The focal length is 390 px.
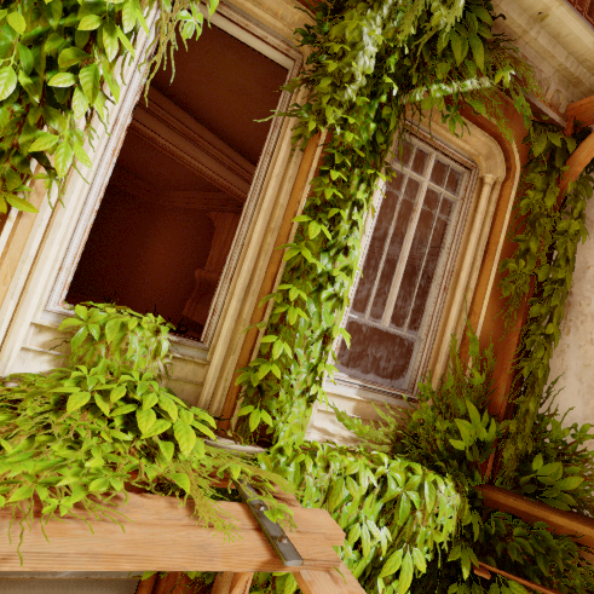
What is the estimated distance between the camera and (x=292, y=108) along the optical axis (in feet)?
10.00

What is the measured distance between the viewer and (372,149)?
3235 millimetres

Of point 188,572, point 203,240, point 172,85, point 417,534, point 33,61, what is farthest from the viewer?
point 203,240

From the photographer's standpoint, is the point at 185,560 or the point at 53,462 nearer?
the point at 185,560

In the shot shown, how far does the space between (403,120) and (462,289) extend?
5.90 feet

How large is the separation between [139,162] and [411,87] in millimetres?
8618

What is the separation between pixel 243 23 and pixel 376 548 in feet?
14.6

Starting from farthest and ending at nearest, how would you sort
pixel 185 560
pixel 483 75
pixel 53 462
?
pixel 483 75 > pixel 53 462 > pixel 185 560

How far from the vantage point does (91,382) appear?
2.59 metres

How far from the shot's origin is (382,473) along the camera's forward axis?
3144 mm

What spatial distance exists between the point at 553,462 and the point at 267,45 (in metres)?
4.71

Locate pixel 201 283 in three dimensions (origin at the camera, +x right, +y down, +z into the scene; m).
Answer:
(-2.40, -0.35, 9.97)

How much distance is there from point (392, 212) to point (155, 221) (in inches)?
299

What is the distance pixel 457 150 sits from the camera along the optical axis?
406 cm

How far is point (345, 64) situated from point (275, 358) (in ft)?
7.80

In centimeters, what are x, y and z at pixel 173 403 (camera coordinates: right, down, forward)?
(-84, 72, 271)

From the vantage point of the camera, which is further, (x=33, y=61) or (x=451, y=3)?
(x=451, y=3)

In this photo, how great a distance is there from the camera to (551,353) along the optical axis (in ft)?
12.8

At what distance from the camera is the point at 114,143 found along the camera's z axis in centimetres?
287

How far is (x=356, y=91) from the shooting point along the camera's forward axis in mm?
3161

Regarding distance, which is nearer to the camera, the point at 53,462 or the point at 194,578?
the point at 53,462

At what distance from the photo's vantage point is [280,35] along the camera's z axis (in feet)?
10.7

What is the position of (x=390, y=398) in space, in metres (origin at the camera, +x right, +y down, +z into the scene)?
(0.94, 1.01, 3.85)
